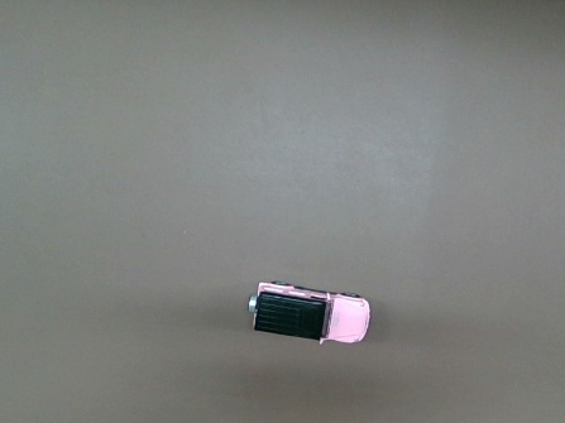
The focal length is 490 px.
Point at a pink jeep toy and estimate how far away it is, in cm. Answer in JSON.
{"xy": [292, 311], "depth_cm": 51.1}
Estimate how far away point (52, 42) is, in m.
0.53
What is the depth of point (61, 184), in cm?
54.5
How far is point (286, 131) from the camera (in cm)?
54.2
